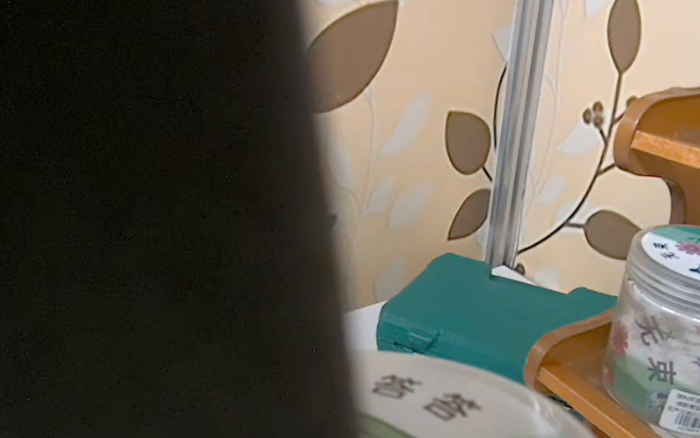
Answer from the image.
what is distance of the surface at (408, 74) to the camera
Measure in mm. Just the number.
736
I'd like the distance from the camera to the surface at (622, 387). Measure in mm. Just the number.
341
need distance the surface at (473, 315) to the surface at (409, 92)
Measure in mm. Just the number.
267
What's the depth to the surface at (502, 344)? Measure in mm. Just the number.
581
What's the length of the vector from the surface at (502, 344) to the surface at (556, 338)? Measure in mm. Just the number.
215
Which would the camera see as farther away: the surface at (409, 92) or the surface at (473, 315)?
surface at (409, 92)
